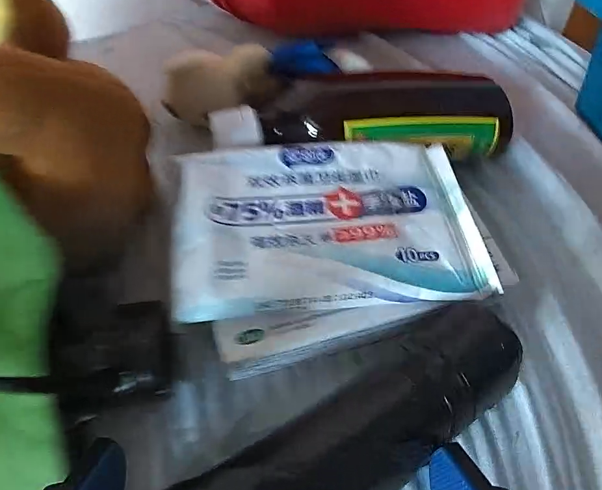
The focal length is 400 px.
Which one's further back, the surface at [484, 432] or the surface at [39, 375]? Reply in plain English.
The surface at [484, 432].
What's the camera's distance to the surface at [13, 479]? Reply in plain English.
Estimated at 8.6 centimetres.
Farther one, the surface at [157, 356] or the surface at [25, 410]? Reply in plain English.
The more distant is the surface at [157, 356].
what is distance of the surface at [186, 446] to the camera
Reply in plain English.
11.5 centimetres.
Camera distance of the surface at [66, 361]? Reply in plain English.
Approximately 11.2 centimetres.
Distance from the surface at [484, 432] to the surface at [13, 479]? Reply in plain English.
I get 16.8 centimetres.
